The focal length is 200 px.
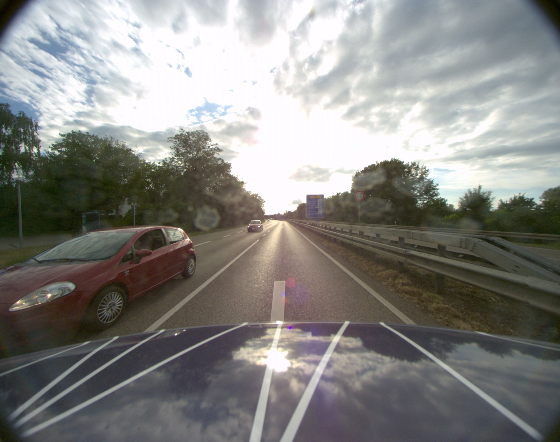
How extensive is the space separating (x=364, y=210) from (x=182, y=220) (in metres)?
34.3

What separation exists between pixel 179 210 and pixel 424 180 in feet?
117

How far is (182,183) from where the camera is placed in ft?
112

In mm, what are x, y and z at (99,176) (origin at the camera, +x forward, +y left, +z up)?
(27109, 25106, 6473)

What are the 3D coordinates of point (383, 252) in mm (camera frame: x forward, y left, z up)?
(5204, -2706, -780)

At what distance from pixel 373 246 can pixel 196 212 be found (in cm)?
2774

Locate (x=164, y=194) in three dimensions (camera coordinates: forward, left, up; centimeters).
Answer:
(5023, 2968, 731)

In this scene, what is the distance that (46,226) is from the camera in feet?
76.2

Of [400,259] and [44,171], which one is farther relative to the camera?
[44,171]

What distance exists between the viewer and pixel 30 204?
71.8 ft

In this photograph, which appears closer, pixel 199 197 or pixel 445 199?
pixel 199 197

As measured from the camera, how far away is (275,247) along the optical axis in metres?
11.1

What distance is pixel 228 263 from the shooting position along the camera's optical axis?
754 centimetres

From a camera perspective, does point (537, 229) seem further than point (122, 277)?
Yes

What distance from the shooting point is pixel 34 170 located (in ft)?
69.4

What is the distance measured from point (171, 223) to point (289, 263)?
2115cm

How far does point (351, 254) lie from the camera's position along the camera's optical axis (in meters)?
8.48

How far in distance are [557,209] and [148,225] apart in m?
44.8

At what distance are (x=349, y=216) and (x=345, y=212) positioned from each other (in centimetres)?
209

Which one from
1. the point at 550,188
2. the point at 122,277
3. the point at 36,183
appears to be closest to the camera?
the point at 122,277

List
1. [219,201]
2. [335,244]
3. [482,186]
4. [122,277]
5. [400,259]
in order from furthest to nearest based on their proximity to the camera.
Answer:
[219,201], [482,186], [335,244], [400,259], [122,277]

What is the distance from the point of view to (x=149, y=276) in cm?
372

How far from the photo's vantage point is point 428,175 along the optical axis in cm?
3064
